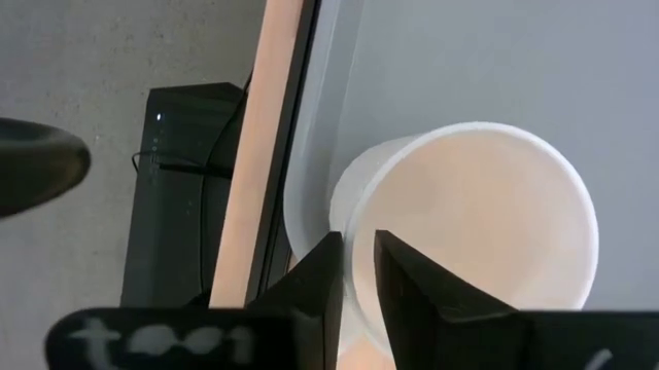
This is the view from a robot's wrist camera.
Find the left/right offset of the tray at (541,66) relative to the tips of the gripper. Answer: 0.110 m right or so.
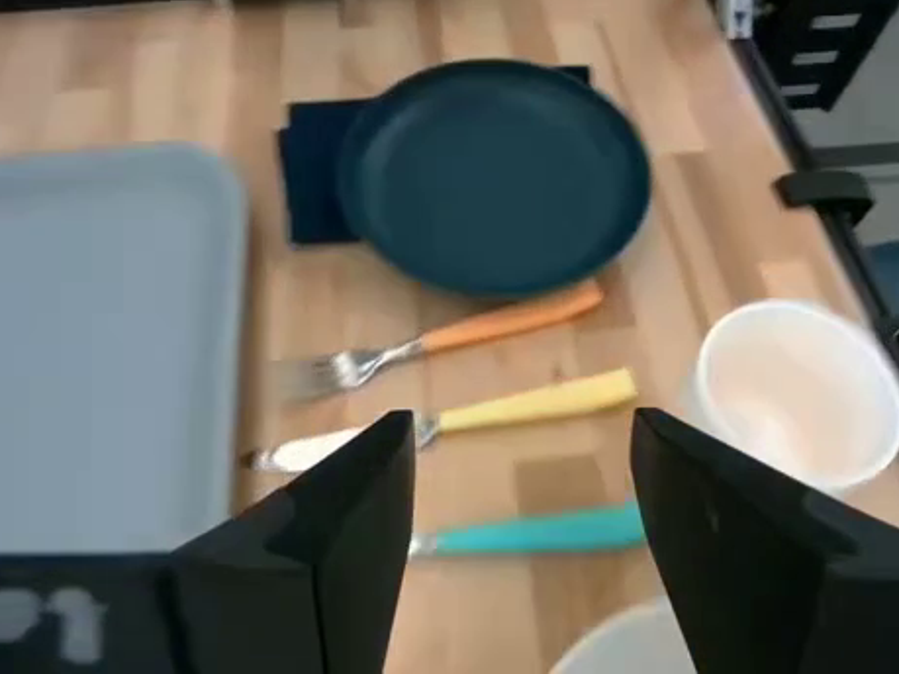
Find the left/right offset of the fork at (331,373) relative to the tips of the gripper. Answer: 0.093 m left or so.
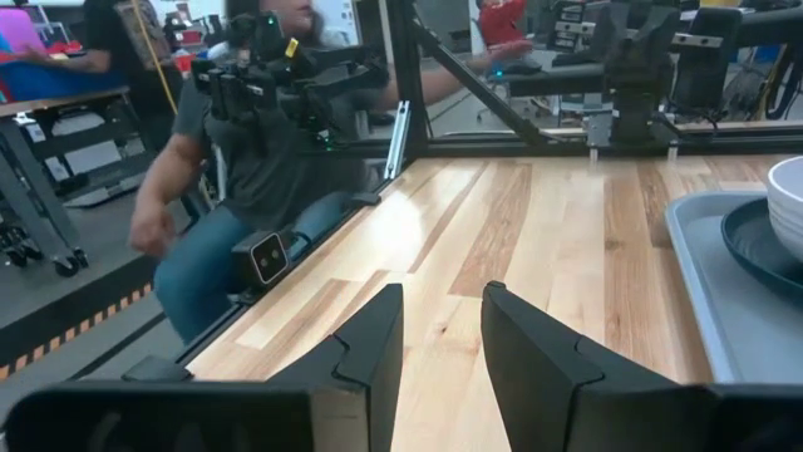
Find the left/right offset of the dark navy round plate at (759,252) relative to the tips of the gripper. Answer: 0.287 m right or so.
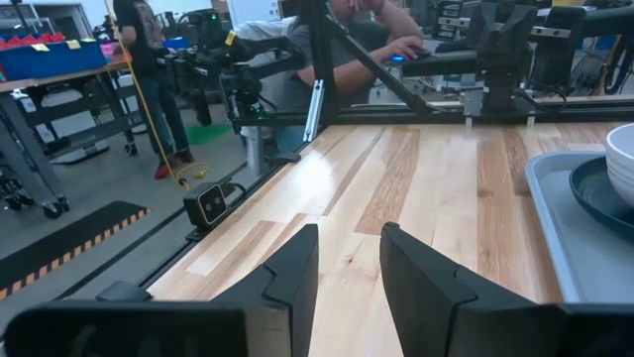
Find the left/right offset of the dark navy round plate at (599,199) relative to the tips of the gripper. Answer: 0.286 m right or so.
